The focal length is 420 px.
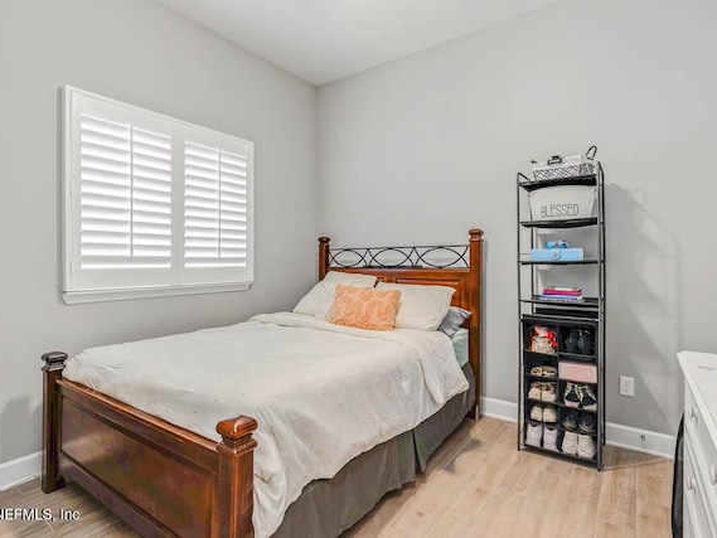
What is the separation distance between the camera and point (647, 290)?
2546 millimetres

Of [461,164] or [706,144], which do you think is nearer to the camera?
[706,144]

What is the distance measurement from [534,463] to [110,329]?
2.63 metres

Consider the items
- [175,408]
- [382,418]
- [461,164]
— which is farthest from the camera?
[461,164]

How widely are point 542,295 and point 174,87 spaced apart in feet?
9.20

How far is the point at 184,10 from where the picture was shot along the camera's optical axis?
2832mm

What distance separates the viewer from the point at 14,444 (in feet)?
7.00

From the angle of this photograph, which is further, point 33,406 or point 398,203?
point 398,203

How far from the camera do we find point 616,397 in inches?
104

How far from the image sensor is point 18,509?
1888 millimetres

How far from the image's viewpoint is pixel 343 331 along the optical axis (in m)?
2.61

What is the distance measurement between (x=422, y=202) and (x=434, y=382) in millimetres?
1597

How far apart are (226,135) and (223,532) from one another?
8.93 feet

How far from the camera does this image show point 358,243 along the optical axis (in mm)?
3779

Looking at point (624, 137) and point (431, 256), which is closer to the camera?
point (624, 137)

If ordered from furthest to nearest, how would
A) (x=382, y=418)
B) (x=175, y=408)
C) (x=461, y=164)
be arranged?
(x=461, y=164), (x=382, y=418), (x=175, y=408)

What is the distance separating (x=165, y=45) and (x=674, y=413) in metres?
3.94

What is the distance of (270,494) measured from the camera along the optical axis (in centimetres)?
129

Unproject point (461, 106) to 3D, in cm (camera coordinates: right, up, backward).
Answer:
(79, 125, -322)

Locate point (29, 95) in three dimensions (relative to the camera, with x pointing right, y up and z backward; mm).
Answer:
(-1741, 920, -2149)

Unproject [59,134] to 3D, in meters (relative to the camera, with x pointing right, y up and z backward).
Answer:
(-1.65, 0.75, -2.25)

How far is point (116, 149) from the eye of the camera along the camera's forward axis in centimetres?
248

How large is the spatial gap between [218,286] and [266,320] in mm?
490
